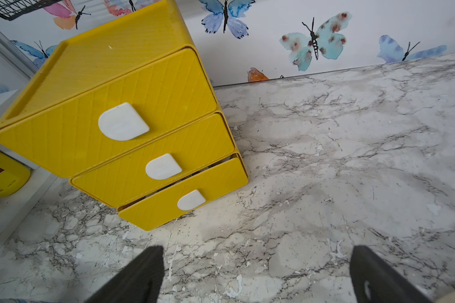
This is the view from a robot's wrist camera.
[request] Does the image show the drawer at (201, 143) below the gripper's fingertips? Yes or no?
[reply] No.
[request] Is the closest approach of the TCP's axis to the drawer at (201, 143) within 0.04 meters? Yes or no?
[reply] No.
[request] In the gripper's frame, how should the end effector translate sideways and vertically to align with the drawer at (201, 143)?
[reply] 6.5 centimeters left; 2.3 centimeters down.
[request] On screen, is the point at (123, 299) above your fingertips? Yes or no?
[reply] No.
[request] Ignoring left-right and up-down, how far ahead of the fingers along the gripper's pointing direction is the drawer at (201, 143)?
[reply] 16.4 centimeters.
